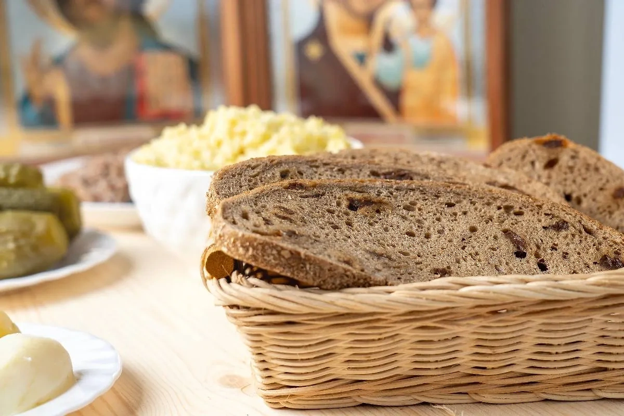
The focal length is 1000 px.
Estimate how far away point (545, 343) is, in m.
0.39
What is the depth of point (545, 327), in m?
0.39
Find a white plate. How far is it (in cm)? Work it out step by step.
Position in the image: (93, 208)
Endpoints: (46, 163), (137, 227)
Size in the image = sqrt((137 - 46)**2 + (227 - 163)**2) = 111 px
Real size ~ 7.1 cm
Distance from the camera = focal length * real size / size in the image = 1000 * 7.1 / 111 = 64.0 cm
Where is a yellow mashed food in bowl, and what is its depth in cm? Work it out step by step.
Position in the image: (239, 139)
Endpoints: (134, 152), (342, 130)
Size in the image = sqrt((342 - 134)**2 + (152 - 130)**2) = 209 px
Real size ~ 10.9 cm
Distance from the camera = focal length * real size / size in the image = 1000 * 10.9 / 209 = 52.2 cm
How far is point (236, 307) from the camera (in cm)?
38.5
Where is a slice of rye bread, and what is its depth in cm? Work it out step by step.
Position in the image: (358, 171)
Endpoints: (216, 173), (562, 198)
Size in the image = sqrt((562 - 216)**2 + (198 - 173)**2) = 347 px
Real size ~ 16.0 cm
Distance from the camera = focal length * real size / size in the image = 1000 * 16.0 / 347 = 46.1 cm
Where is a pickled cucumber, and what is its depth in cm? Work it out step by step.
Position in the image: (68, 210)
Endpoints: (61, 187), (76, 235)
Size in the image = sqrt((76 - 61)**2 + (235 - 187)**2) = 50 px
Real size ~ 2.8 cm
Distance from the camera = focal length * real size / size in the image = 1000 * 2.8 / 50 = 56.0 cm
